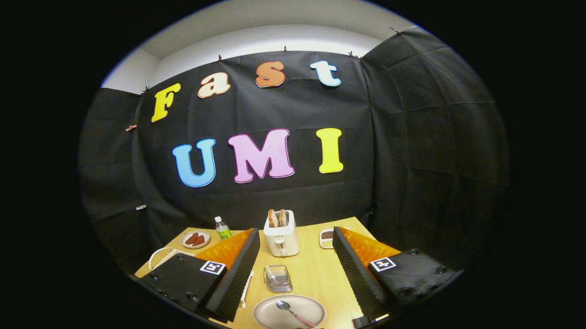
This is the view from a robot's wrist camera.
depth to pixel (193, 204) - 0.758 m
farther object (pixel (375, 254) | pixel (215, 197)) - pixel (215, 197)
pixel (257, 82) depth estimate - 0.753 m
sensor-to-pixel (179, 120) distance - 0.687 m
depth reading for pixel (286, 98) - 0.789 m
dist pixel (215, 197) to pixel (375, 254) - 0.876 m
